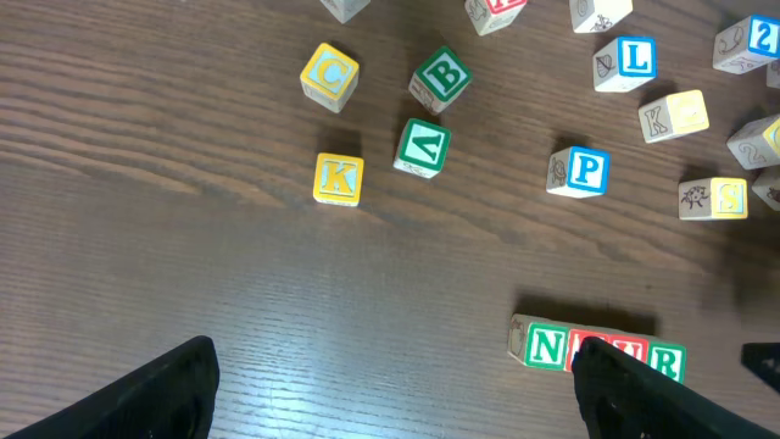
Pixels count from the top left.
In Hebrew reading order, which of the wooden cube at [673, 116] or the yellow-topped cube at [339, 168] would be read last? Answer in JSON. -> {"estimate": "the yellow-topped cube"}
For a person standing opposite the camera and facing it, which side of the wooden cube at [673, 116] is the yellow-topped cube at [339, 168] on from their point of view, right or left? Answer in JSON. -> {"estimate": "right"}
